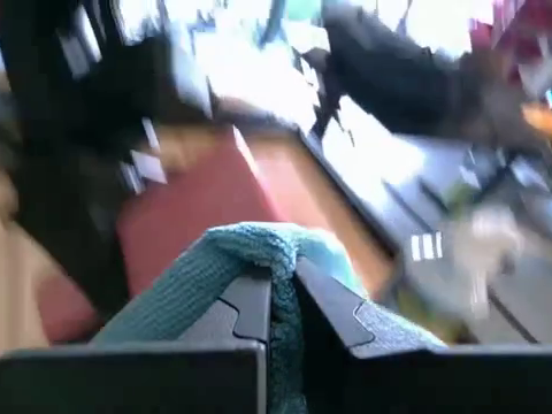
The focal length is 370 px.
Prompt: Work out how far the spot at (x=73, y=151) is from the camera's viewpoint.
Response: roughly 16.9 cm

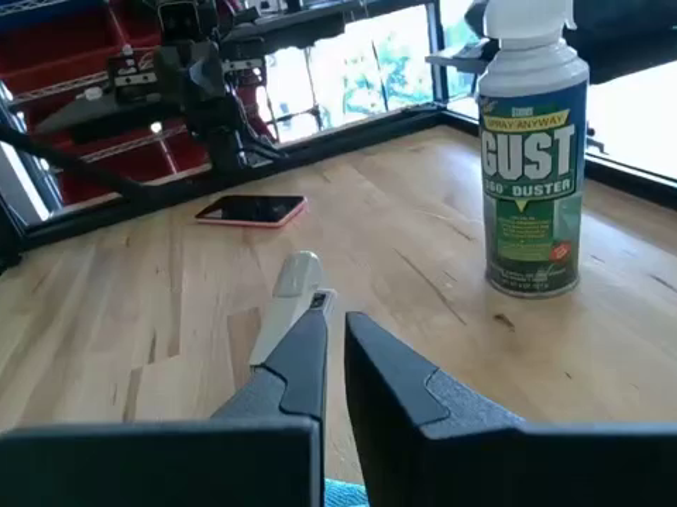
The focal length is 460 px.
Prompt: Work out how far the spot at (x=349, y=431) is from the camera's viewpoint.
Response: roughly 28.3 cm

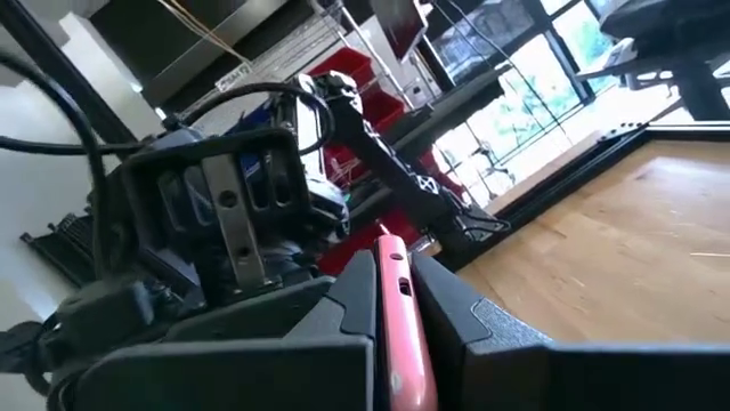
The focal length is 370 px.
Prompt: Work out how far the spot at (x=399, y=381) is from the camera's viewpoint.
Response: roughly 6.5 cm

